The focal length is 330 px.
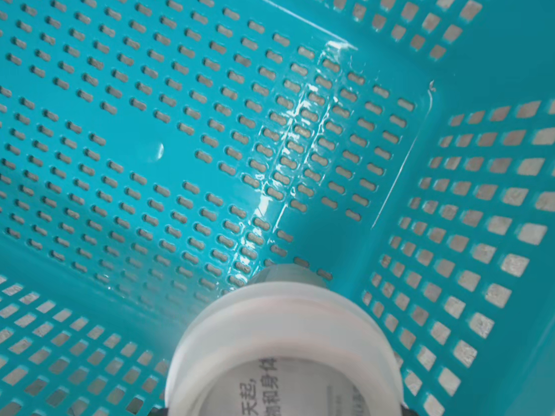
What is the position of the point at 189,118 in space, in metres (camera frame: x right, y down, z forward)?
(-0.051, -0.047, 0.200)

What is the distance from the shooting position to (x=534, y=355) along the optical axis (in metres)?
0.090

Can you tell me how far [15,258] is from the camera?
21.4 centimetres

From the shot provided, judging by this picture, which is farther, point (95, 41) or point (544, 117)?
point (95, 41)

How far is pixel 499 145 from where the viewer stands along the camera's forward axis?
0.135 metres

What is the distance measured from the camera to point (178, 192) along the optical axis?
7.99 inches

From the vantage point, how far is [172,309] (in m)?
0.207

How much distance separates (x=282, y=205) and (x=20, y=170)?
0.162m

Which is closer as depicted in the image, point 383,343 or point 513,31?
point 383,343

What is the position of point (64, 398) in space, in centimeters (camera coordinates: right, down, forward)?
(-10.3, 8.6, 15.7)

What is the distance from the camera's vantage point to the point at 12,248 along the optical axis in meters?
0.215

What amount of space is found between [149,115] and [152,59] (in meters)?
0.029

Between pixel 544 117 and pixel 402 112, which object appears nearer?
pixel 544 117

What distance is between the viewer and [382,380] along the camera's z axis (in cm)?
8.5

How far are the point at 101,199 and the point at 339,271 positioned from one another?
0.150 m

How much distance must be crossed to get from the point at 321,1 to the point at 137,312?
0.198m

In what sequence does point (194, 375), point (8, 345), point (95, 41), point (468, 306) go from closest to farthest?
point (194, 375), point (468, 306), point (8, 345), point (95, 41)

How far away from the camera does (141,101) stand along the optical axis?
202 millimetres

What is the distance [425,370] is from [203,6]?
0.200 m

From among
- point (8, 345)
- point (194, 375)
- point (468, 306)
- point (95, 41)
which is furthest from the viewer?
point (95, 41)

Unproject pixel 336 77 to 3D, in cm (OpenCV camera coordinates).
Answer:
(3.3, -6.7, 19.0)

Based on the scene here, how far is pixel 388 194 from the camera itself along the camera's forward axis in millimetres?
191
